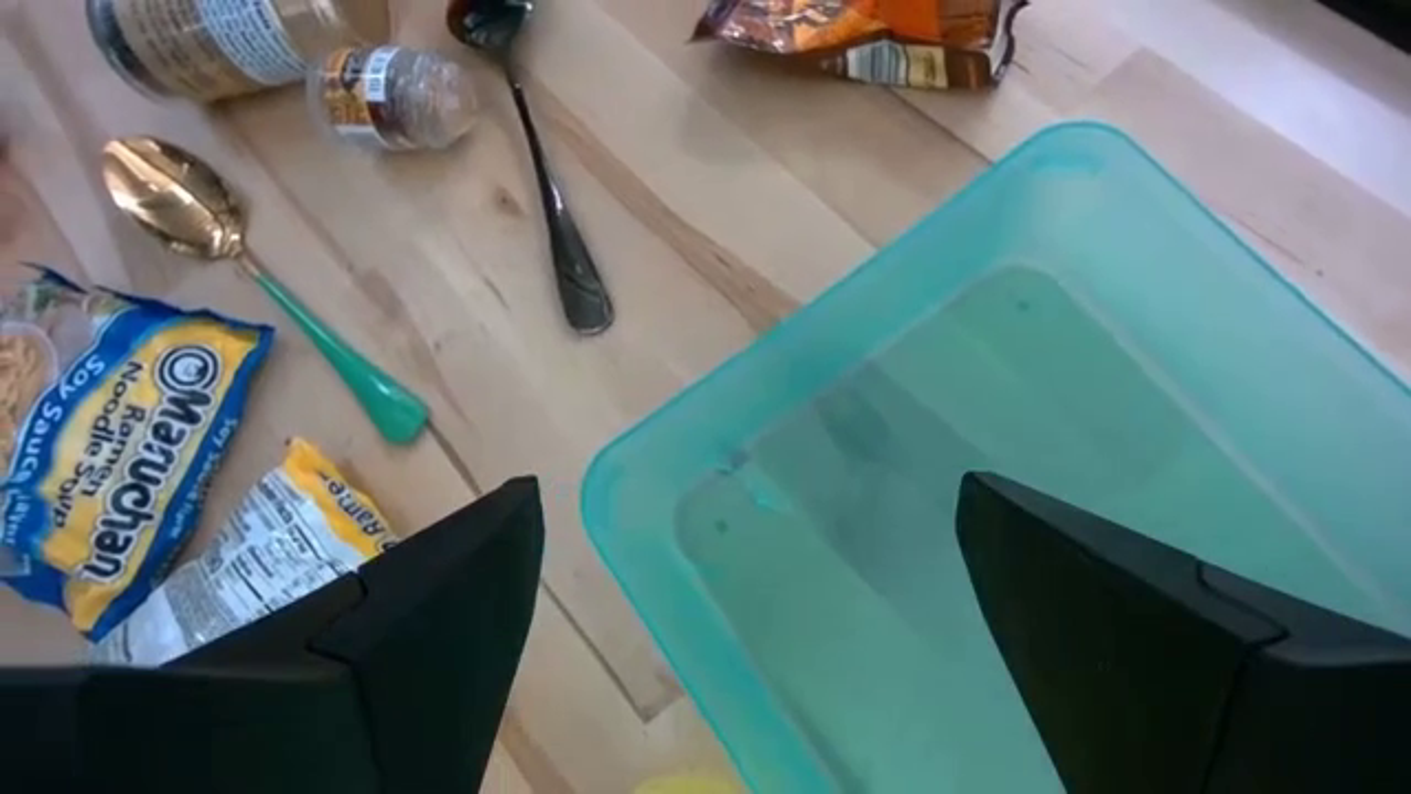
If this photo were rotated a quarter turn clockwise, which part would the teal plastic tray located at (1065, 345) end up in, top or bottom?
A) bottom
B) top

A)

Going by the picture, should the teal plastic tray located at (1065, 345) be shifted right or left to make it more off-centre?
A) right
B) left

A)

